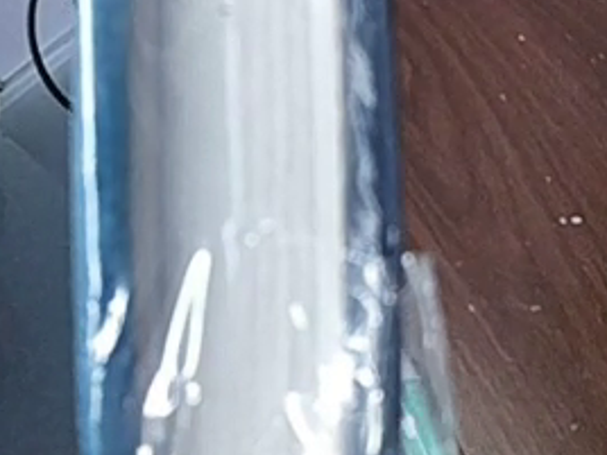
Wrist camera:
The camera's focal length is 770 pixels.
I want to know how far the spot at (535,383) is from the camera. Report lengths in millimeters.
340 millimeters
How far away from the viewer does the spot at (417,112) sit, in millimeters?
472 millimeters
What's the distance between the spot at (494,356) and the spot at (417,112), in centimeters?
17.6 centimeters
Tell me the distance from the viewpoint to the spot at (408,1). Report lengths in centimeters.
53.5 centimeters
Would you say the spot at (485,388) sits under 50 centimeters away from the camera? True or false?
true
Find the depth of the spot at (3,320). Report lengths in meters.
0.566 meters
